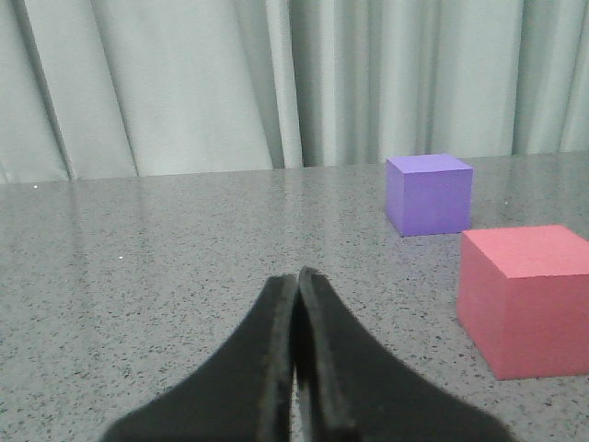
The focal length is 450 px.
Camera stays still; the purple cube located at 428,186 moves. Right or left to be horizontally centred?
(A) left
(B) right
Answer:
A
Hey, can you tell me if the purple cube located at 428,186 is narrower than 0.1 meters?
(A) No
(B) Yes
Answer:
B
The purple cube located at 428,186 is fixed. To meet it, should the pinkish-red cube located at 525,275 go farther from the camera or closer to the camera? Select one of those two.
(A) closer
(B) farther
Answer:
B
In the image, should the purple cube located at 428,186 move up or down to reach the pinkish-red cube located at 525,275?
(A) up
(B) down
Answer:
B
